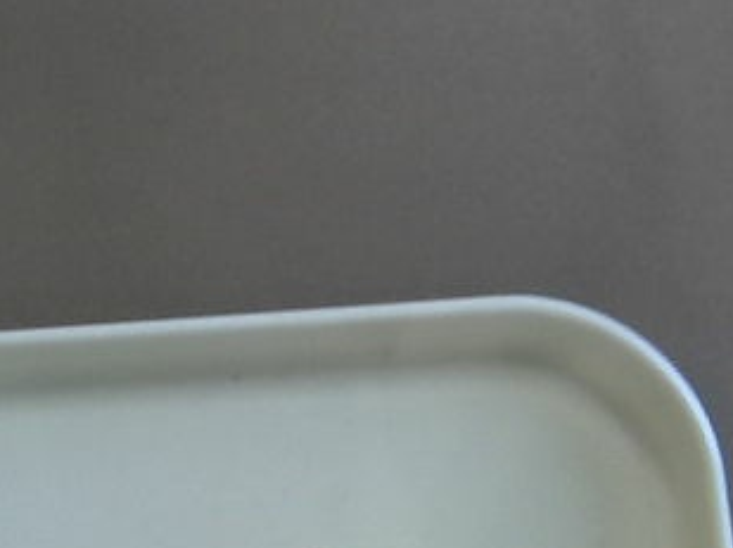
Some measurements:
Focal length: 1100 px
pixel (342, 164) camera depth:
222 mm
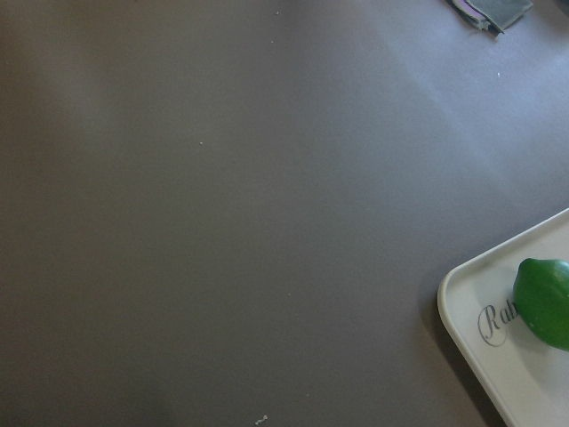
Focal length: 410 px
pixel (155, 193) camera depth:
283 mm
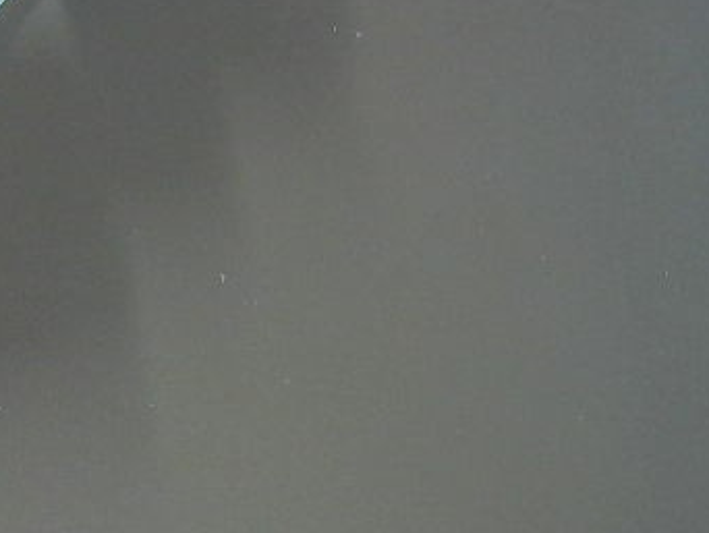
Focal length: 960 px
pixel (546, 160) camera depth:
386 mm
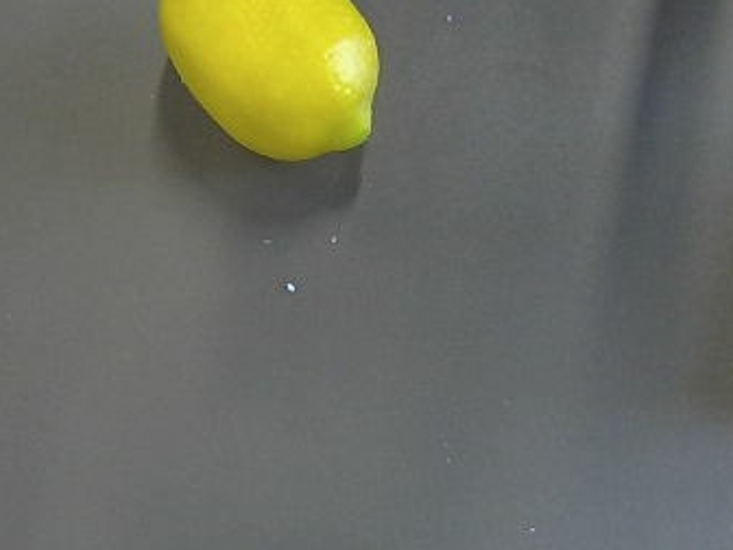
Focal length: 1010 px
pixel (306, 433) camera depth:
357 mm
